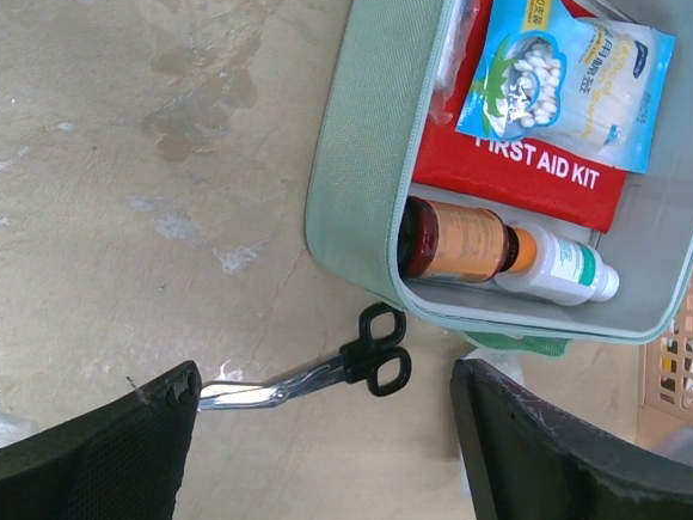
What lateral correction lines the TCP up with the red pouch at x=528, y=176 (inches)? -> Right: 4.5 in
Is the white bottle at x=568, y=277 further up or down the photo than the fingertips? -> Up
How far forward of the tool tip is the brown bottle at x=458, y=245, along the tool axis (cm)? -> 11.7 cm
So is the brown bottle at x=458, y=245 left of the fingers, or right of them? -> Right
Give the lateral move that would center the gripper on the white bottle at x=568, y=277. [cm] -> Right: 13.9 cm
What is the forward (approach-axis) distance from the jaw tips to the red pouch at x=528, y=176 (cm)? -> 19.1 cm
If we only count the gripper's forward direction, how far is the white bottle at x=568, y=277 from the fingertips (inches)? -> 5.6 in
